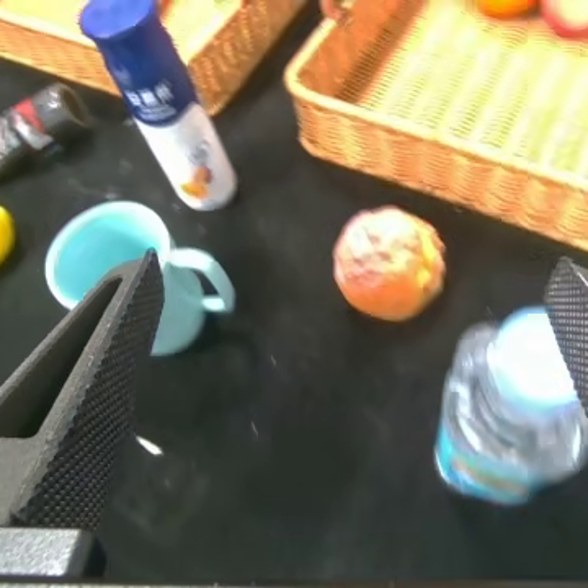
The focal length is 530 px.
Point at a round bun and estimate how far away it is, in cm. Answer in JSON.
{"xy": [391, 260], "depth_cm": 34.5}
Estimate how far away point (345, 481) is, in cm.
33.5
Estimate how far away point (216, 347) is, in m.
0.40
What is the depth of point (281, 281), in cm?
41.2
